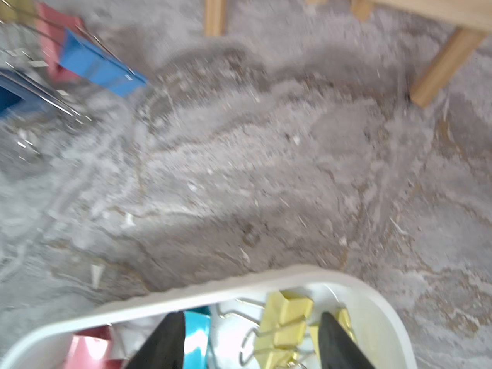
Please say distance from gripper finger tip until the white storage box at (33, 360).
I'd put it at 16 centimetres.
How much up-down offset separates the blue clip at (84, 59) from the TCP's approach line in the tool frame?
8 centimetres up.
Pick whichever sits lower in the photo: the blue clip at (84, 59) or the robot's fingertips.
In the photo, the robot's fingertips appear lower than the blue clip at (84, 59).
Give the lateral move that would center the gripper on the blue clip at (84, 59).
Probably 12 centimetres to the left.
